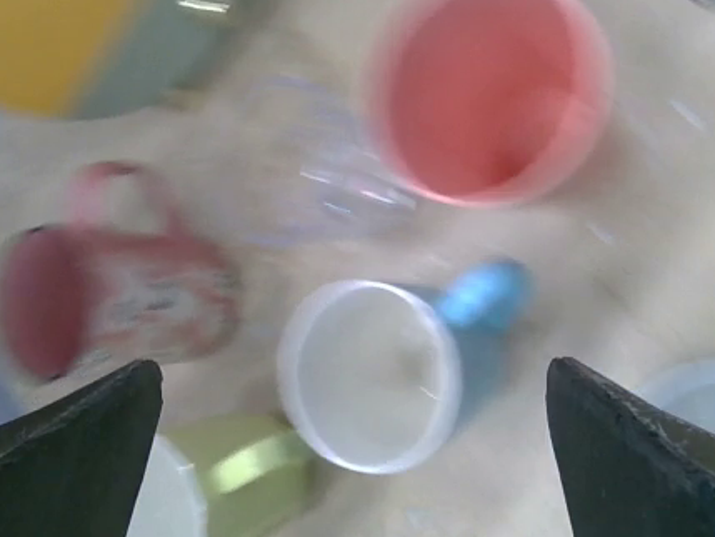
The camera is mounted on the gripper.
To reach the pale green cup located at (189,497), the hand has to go left.
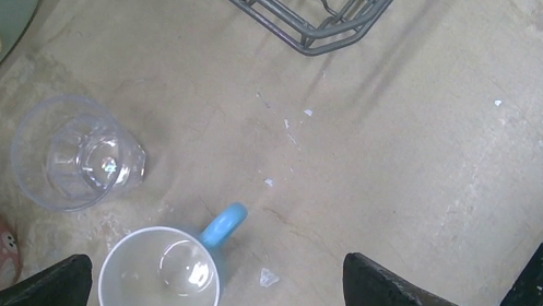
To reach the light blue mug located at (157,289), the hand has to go left.
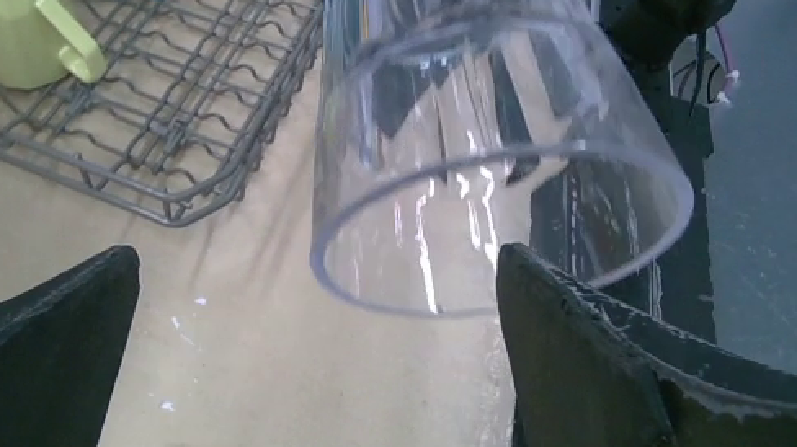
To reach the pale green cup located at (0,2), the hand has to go left.
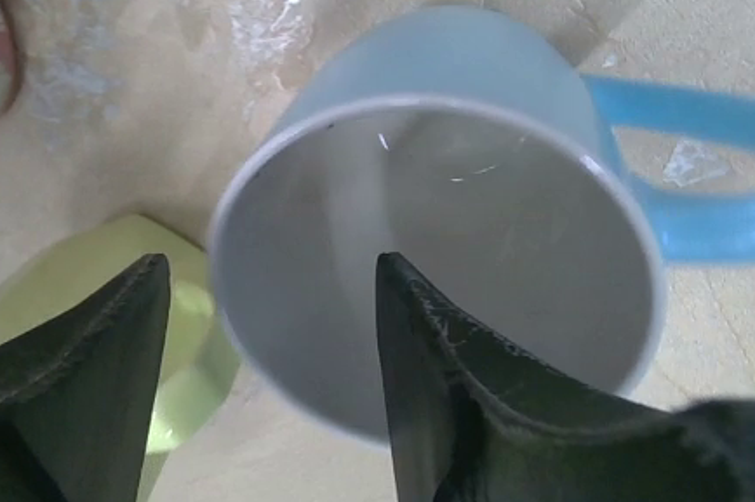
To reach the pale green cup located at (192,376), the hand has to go left.
